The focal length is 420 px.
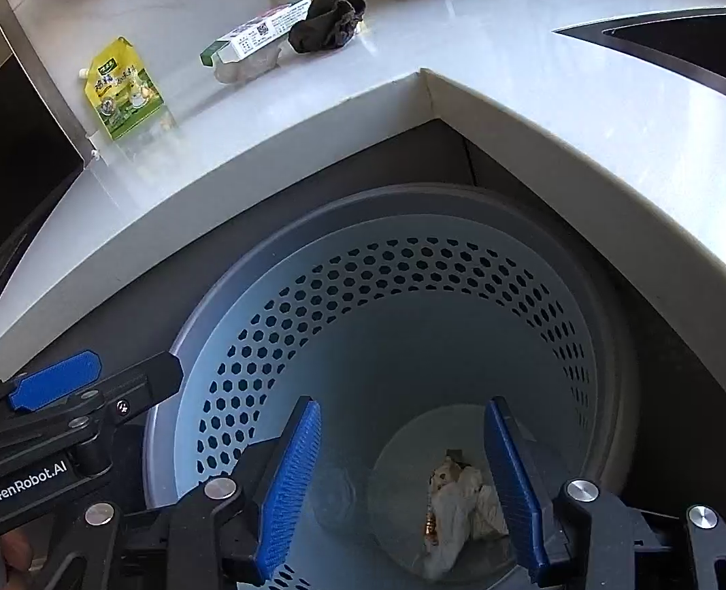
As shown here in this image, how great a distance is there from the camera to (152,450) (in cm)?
21.1

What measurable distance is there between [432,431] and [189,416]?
0.854 ft

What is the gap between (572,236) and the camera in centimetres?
18.4

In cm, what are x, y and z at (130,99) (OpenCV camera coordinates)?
(-44.6, -37.0, 64.4)

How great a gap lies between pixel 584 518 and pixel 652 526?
0.059 ft

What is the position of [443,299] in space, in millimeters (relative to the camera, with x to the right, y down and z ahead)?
(60, 3, 313)

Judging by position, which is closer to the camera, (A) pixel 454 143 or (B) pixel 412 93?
(B) pixel 412 93

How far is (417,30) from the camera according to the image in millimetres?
315

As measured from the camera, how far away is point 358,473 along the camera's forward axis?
40.7 centimetres

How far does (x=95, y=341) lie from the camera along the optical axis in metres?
0.297

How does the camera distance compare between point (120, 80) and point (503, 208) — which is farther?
point (120, 80)

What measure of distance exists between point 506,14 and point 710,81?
0.210 m

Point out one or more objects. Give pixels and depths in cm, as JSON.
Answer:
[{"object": "black cloth", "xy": [326, 19], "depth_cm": 33.6}, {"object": "grey perforated waste bin", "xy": [209, 365], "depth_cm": 27.6}, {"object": "white-green box", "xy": [256, 32], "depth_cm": 36.1}, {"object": "white L-shaped counter", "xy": [603, 120], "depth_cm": 13.1}, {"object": "crumpled white tissue", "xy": [457, 513], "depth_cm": 33.6}, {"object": "yellow-green pouch", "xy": [126, 91], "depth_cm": 63.6}]

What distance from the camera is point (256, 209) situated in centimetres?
27.3

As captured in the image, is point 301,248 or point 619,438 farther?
point 301,248

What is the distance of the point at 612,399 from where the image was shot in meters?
0.132

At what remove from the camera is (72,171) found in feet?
2.116

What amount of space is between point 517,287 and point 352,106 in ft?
0.496
